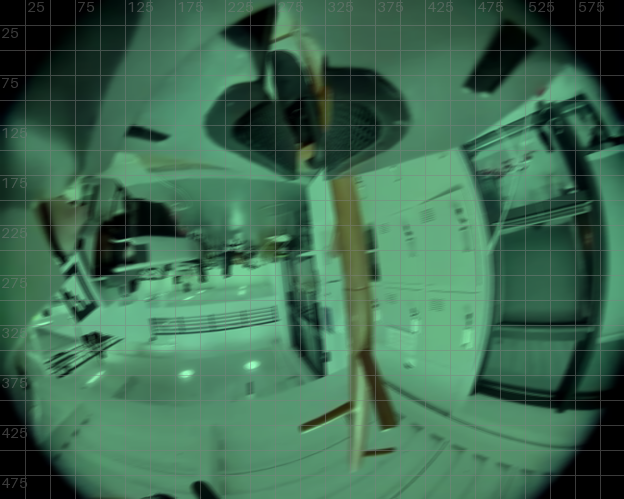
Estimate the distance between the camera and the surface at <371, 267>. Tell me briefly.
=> Approximately 1.29 metres.
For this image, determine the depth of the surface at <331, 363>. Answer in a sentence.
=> The depth is 2.41 metres.
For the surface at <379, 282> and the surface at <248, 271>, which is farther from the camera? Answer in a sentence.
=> It would be the surface at <248, 271>.
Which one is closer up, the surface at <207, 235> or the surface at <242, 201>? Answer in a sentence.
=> That's the surface at <242, 201>.
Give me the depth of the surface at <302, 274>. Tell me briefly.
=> 2.97 metres.
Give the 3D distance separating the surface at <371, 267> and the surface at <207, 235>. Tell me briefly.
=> Roughly 3.70 metres.
